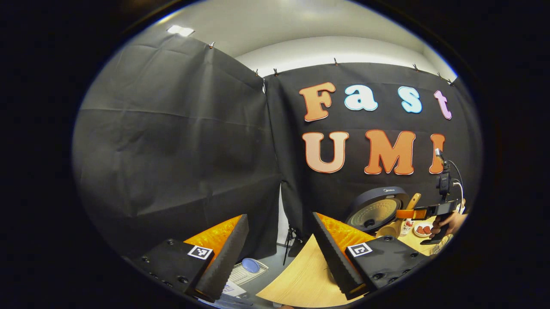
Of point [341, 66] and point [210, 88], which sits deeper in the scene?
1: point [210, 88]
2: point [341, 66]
2
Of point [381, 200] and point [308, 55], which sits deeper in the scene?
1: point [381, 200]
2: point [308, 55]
2
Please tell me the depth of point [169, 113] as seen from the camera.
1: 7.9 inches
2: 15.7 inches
2
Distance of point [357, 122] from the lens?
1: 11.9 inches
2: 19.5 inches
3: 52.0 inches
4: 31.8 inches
4
